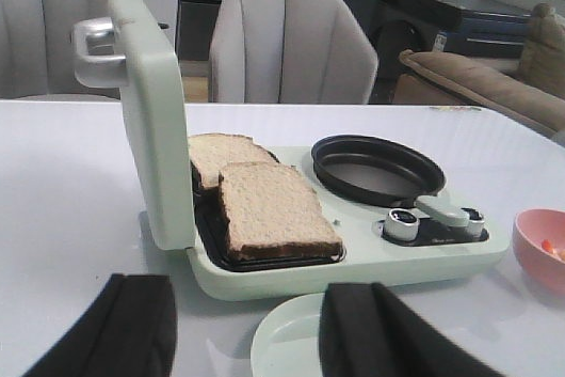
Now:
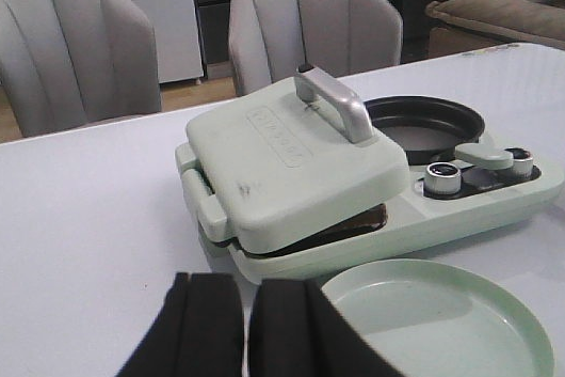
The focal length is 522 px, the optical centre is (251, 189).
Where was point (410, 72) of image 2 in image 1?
[380, 113]
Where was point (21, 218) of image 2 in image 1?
out of view
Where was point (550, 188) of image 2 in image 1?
[495, 252]
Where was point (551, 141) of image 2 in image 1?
[498, 207]
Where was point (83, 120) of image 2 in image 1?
[45, 89]
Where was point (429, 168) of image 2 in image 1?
[391, 212]
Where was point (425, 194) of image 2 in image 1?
[383, 237]
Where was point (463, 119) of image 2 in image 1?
[427, 172]
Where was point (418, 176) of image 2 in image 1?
[379, 218]
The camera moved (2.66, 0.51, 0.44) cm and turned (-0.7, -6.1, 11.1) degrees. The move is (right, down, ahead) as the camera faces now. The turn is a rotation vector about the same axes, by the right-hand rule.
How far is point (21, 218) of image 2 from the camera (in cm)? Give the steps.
Same point in image 1: out of view, so can't triangulate
Depth by eye ≈ 65.8 cm
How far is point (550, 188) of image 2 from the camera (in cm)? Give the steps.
Same point in image 1: (495, 252)
Lens distortion: small
Corrected for the turn = (495, 252) rotated by (0.7, 6.1, -11.1) degrees = (574, 193)
Shift in x = 574 - 550 = 24 px
Pixels from centre = 574 - 251 = 323 px
Depth = (focal length × move right - pixels from centre × move ahead) / shift = (522 × 2.66 - 323 × 0.44) / 24 = (1388.52 - 142.12) / 24 = 1246.4 / 24 = 51.9 cm
